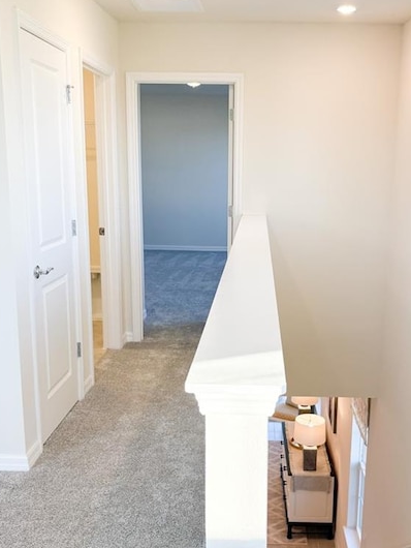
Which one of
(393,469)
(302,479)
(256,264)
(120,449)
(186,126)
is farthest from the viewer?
(186,126)

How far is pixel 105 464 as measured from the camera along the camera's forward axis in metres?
3.08

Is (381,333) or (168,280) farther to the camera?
(168,280)

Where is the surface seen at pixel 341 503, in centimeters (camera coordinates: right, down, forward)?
(152, 256, 678)

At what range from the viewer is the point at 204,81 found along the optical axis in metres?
4.89

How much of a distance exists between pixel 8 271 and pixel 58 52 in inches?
51.5

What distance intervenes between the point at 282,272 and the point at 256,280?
3.07 meters

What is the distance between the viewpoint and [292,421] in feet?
27.1

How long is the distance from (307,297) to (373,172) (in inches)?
44.0

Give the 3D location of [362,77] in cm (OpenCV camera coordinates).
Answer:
(119, -148, 479)

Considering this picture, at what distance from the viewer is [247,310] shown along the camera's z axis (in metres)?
1.64

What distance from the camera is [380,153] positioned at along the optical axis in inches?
192

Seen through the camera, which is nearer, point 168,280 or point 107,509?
point 107,509

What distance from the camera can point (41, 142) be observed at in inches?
127

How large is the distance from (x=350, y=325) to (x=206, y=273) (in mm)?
3723

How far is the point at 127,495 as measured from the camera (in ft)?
9.17

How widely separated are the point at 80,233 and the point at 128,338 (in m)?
1.50

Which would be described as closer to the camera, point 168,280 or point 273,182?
point 273,182

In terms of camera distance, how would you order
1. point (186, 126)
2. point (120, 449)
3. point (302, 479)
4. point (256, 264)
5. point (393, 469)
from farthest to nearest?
point (186, 126)
point (302, 479)
point (393, 469)
point (120, 449)
point (256, 264)

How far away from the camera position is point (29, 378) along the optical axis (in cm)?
304

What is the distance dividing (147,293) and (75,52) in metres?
3.77

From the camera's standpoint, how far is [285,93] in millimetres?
4866

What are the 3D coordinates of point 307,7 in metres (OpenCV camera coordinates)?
(0.67, -1.74, 4.22)
